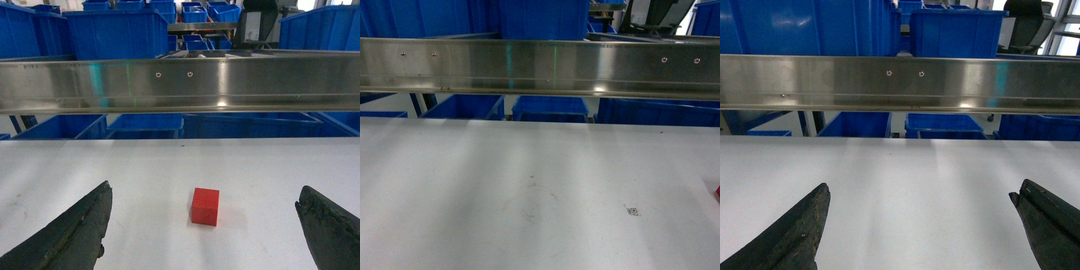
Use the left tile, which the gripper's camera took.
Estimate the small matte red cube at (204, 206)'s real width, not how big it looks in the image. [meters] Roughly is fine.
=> Approx. 0.04 meters.
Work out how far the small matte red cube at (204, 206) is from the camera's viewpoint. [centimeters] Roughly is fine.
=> Approx. 30 centimeters.
